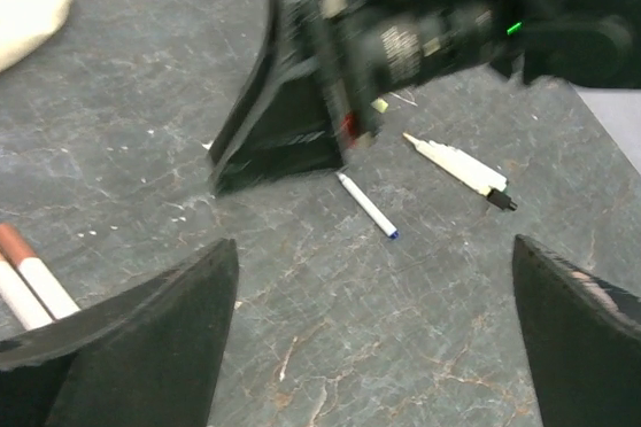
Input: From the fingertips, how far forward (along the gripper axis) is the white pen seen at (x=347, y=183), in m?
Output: The white pen seen at (x=347, y=183) is 0.217 m ahead.
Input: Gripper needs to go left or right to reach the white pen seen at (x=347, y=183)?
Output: Should be left.
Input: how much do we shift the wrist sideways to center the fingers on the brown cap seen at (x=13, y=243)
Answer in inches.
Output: 9.0 in to the left or so.
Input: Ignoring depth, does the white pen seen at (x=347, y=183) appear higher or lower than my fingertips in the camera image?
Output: In the camera image, the white pen seen at (x=347, y=183) appears higher than the fingertips.
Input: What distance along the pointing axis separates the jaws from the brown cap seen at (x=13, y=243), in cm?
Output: That'd be 9.0 cm.
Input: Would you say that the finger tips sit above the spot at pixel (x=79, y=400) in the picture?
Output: Yes.
